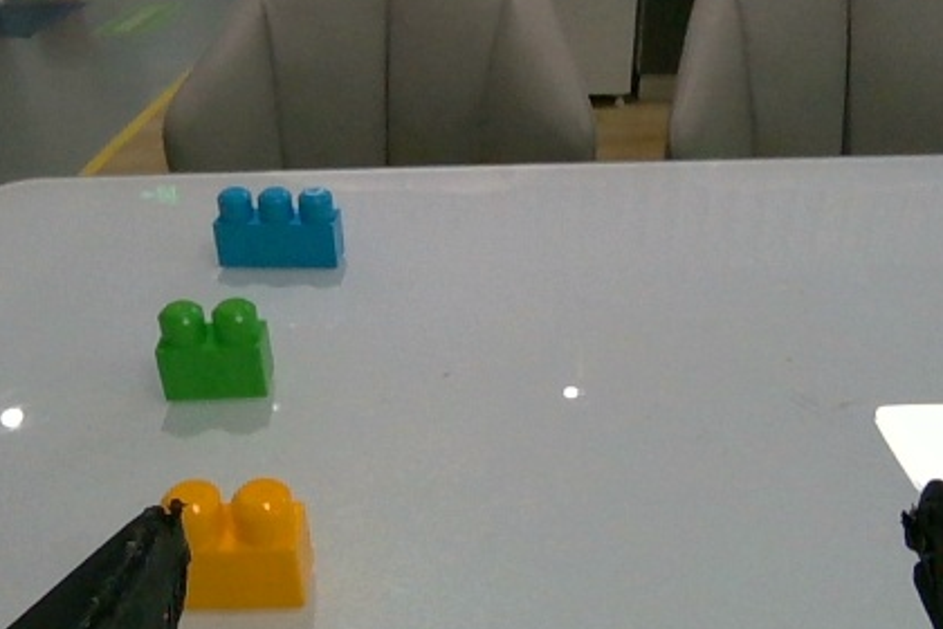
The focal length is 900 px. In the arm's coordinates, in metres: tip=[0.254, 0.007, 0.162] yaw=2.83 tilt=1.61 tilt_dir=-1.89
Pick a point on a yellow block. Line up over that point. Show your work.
Yellow block: at (239, 544)
Spot straight below the gripper: below the image
Gap right in the image ≈ -0.092 m
Gap up in the image ≈ 0.218 m
Image right, in the arm's axes = (cos(yaw), sin(yaw)) = (cos(2.83), sin(2.83)) = (-0.952, 0.307)
Image up, in the arm's axes = (-sin(yaw), cos(yaw)) = (-0.307, -0.952)
Move = gap right · image right + gap up · image up = -0.092 · (-0.952, 0.307) + 0.218 · (-0.307, -0.952) = (0.021, -0.236) m
Goal = tip + move = (0.254, 0.007) + (0.021, -0.236) = (0.275, -0.229) m
Length of the move = √(0.021² + (-0.236)²) = 0.237 m
Lined up before the move (within 0.02 m)? 0.237 ≥ 0.02, so no
